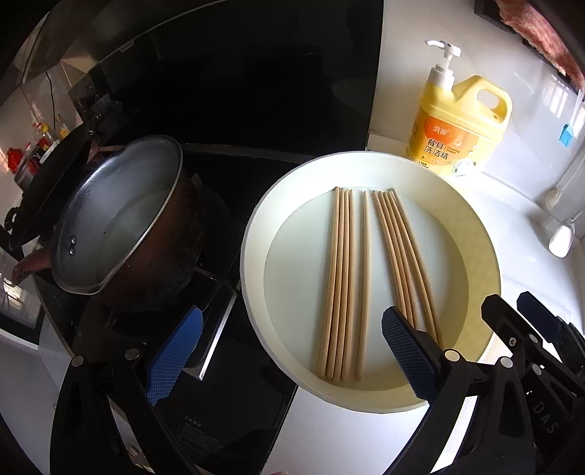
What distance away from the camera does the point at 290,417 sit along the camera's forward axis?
0.622ft

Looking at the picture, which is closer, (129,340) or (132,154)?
(129,340)

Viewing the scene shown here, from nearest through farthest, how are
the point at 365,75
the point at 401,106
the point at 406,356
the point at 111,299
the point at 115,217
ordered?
1. the point at 406,356
2. the point at 111,299
3. the point at 365,75
4. the point at 115,217
5. the point at 401,106

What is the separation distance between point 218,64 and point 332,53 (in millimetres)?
174

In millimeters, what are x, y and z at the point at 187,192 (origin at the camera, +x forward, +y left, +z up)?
(189, 97, 49)

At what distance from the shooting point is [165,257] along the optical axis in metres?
0.167

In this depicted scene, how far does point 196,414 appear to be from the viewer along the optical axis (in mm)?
186

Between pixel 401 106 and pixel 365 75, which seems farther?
pixel 401 106

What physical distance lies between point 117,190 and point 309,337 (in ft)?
1.029

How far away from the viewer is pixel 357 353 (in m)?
0.200

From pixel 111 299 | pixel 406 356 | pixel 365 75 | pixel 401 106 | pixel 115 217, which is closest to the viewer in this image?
pixel 406 356

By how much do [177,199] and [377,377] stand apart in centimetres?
24.9

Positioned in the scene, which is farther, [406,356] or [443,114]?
[443,114]

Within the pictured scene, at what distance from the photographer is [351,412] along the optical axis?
0.188m

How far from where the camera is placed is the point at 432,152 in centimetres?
25.8

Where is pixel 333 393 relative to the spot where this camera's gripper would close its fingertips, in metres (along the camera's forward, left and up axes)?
(0.020, -0.033, -0.085)

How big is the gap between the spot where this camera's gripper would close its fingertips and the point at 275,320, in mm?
103

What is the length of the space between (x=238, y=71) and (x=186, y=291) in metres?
0.315

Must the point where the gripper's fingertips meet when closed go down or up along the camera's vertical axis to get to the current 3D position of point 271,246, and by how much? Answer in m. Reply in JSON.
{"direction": "up", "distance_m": 0.033}

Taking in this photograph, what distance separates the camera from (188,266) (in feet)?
0.666

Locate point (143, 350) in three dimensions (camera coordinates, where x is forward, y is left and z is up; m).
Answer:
(0.062, 0.055, -0.039)

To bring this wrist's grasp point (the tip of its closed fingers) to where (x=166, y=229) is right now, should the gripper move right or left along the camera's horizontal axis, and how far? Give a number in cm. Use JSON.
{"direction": "left", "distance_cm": 9.9}

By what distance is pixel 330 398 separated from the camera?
136mm

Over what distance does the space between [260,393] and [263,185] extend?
0.957ft

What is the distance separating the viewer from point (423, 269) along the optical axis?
23.6 centimetres

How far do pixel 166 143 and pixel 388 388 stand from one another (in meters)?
0.347

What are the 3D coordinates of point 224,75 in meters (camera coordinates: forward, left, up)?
(0.265, 0.107, 0.264)
